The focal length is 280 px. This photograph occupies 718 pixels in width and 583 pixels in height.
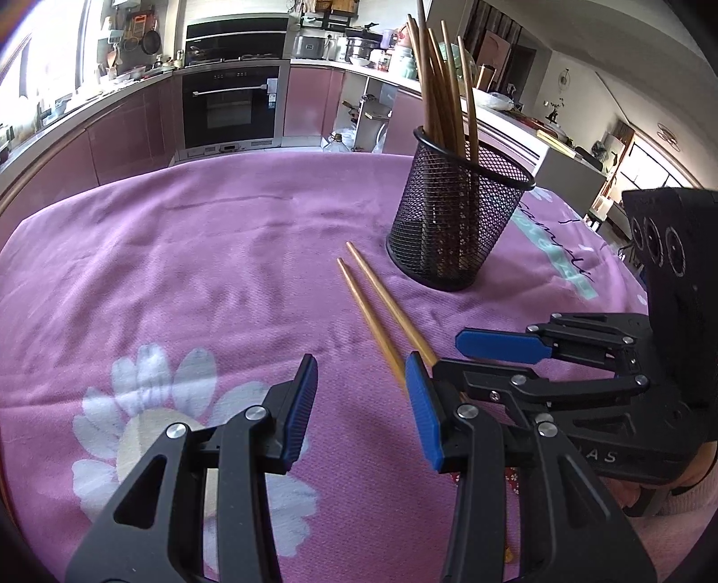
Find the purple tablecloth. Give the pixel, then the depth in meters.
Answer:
[202,251], 0.172 meters

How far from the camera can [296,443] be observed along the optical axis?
7.4 centimetres

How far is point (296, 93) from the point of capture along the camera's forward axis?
1711 millimetres

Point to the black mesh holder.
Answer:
(453, 220)

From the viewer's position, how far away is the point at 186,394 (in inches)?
4.28

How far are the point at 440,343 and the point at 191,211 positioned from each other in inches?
8.71

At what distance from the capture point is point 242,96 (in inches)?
61.24

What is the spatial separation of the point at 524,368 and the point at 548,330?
0.045m

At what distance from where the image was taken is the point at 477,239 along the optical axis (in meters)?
0.166

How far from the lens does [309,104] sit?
6.012 feet

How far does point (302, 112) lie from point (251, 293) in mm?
2266

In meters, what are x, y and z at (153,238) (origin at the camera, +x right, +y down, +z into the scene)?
(-0.165, -0.040, 0.171)

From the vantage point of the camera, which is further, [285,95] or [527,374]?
[285,95]

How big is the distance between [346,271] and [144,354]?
13.9 cm

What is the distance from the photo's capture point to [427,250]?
7.03 inches

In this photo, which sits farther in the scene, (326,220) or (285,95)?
(285,95)

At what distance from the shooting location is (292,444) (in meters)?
0.070

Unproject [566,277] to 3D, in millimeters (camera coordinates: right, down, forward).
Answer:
(228, -13, 245)

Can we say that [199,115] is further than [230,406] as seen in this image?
Yes
